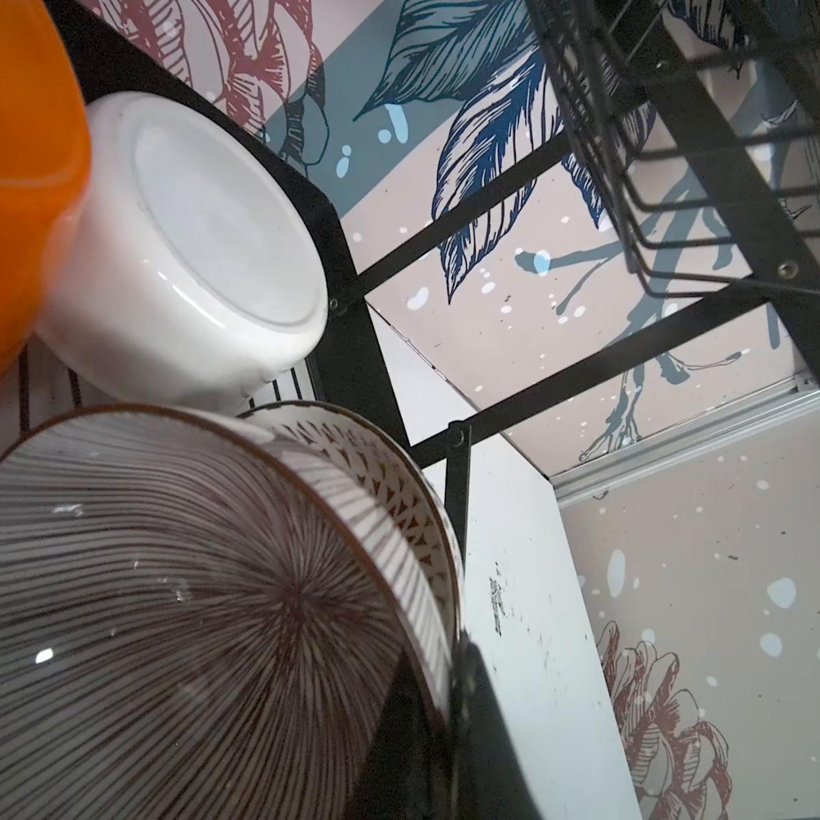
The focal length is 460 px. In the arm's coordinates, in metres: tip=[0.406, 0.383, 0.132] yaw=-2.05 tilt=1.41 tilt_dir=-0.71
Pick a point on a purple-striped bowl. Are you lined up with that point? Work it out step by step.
Purple-striped bowl: pixel (178, 624)
Where the gripper would land if lowered straight down: (202, 730)
Error right in the image: about -0.017 m
Error up in the image: about 0.020 m
Image right, in the arm's axes = (cos(yaw), sin(yaw)) = (cos(-2.05), sin(-2.05)) = (-0.461, -0.887)
Image up, in the arm's axes = (-sin(yaw), cos(yaw)) = (0.887, -0.461)
Move = error right * image right + error up * image up = -0.017 * (-0.461, -0.887) + 0.020 * (0.887, -0.461) = (0.026, 0.006) m
New position = tip + move = (0.406, 0.383) + (0.026, 0.006) = (0.432, 0.389) m
Length of the move = sqrt(0.026^2 + 0.006^2) = 0.027 m
Lined up (within 0.02 m)? 0.027 >= 0.02, so no
